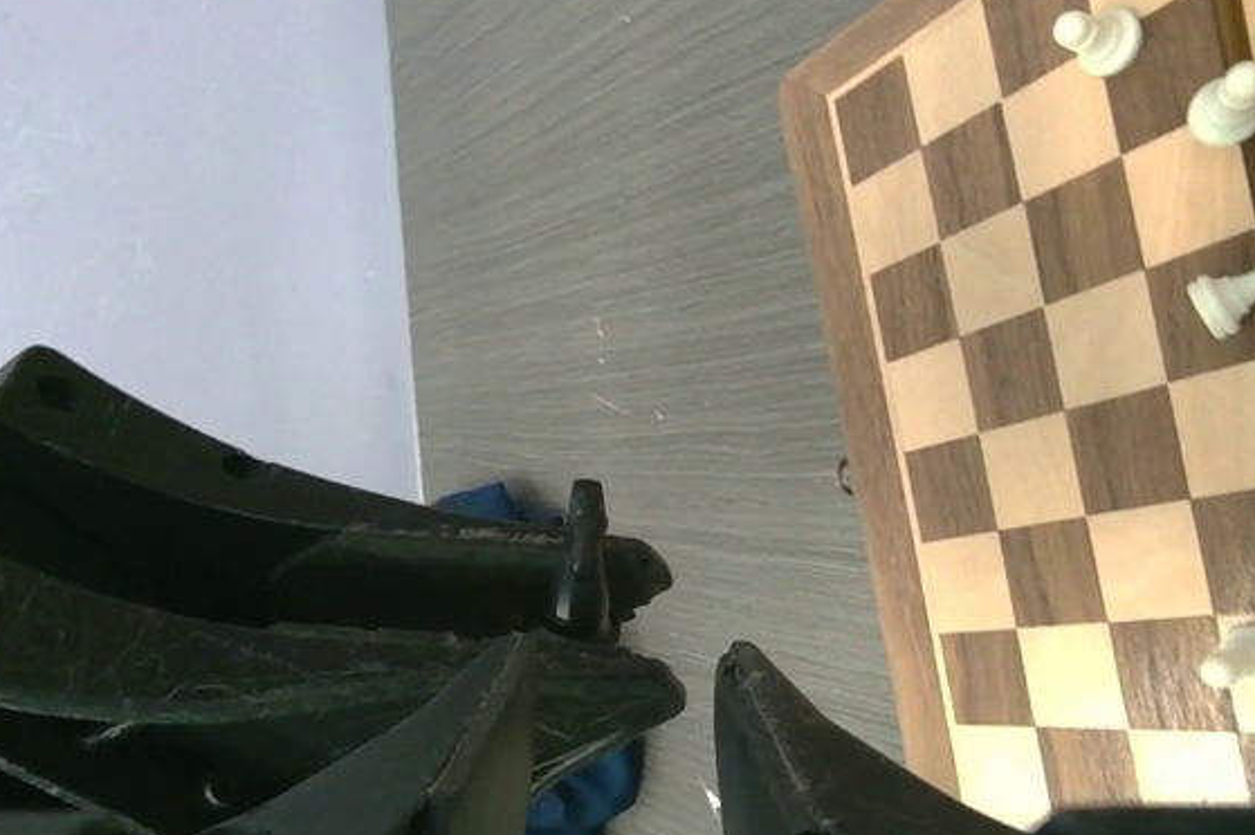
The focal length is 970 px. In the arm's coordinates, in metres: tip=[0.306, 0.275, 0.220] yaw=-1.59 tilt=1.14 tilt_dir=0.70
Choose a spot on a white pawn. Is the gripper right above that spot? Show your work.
White pawn: at (1103, 37)
Spot straight below the gripper: (1192, 557)
Offset right in the picture ≈ -0.026 m
Offset up in the picture ≈ 0.135 m
Picture right, in the arm's axes = (cos(yaw), sin(yaw)) = (cos(-1.59), sin(-1.59)) = (-0.019, -1.000)
Picture up, in the arm's axes = (-sin(yaw), cos(yaw)) = (1.000, -0.019)
Move = offset right × picture right + offset up × picture up = -0.026 × (-0.019, -1.000) + 0.135 × (1.000, -0.019) = (0.135, 0.023) m
Target = tip + move = (0.306, 0.275) + (0.135, 0.023) = (0.441, 0.298) m
Distance to move = √(0.135² + 0.023²) = 0.137 m
Lined up (within 0.02 m)? 0.137 ≥ 0.02, so no
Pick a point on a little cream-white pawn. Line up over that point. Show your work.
Little cream-white pawn: at (1229, 104)
Spot straight below the gripper: (1192, 557)
Offset right in the picture ≈ 0.010 m
Offset up in the picture ≈ 0.107 m
Picture right, in the arm's axes = (cos(yaw), sin(yaw)) = (cos(-1.59), sin(-1.59)) = (-0.019, -1.000)
Picture up, in the arm's axes = (-sin(yaw), cos(yaw)) = (1.000, -0.019)
Move = offset right × picture right + offset up × picture up = 0.010 × (-0.019, -1.000) + 0.107 × (1.000, -0.019) = (0.107, -0.012) m
Target = tip + move = (0.306, 0.275) + (0.107, -0.012) = (0.413, 0.263) m
Distance to move = √(0.107² + (-0.012)²) = 0.108 m
Already lined up (within 0.02 m)? 0.108 ≥ 0.02, so no
